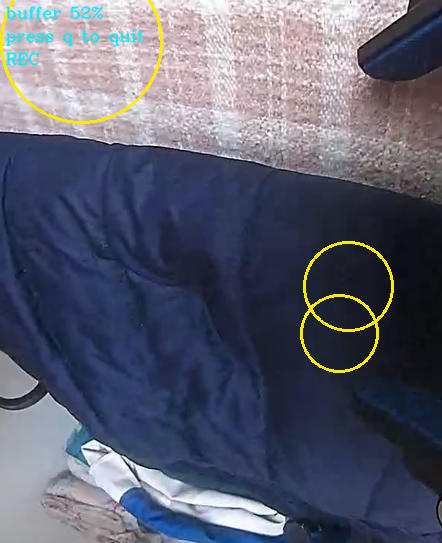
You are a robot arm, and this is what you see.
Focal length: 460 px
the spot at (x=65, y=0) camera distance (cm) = 15.2
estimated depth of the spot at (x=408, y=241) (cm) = 13.0
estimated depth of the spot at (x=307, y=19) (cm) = 12.2
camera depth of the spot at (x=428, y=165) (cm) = 14.0
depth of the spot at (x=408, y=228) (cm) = 13.1
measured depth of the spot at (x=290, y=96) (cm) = 14.5
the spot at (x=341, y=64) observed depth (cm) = 12.8
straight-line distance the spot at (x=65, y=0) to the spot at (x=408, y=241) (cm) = 15.4
